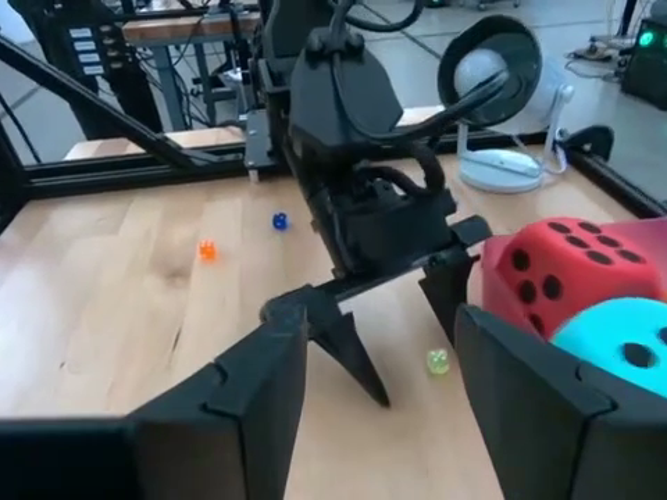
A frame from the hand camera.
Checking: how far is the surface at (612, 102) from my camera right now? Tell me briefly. About 296.8 centimetres from the camera.
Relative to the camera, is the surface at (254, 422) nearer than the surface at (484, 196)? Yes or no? yes
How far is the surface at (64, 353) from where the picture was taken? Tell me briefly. 37.0 centimetres from the camera.
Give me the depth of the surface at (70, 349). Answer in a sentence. I'd estimate 37.4 centimetres.
